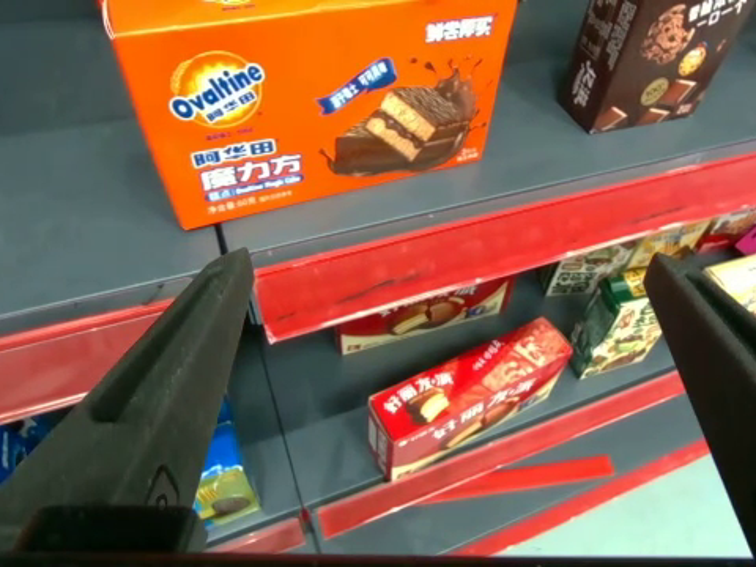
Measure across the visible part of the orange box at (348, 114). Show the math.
Actual size ≈ 17.0 cm
Endpoints: (136, 114), (492, 114)
Size in pixels = 492 - 136 = 356 px
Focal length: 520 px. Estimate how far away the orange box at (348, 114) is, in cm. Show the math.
Distance from the camera = focal length · actual size / size in pixels = 520 · 17.0 / 356 = 24.8 cm
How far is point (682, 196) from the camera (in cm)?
33.3
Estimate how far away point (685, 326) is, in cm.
10.6
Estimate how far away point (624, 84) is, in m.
0.31
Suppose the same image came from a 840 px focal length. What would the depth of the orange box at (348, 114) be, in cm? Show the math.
Distance from the camera = focal length · actual size / size in pixels = 840 · 17.0 / 356 = 40.1 cm
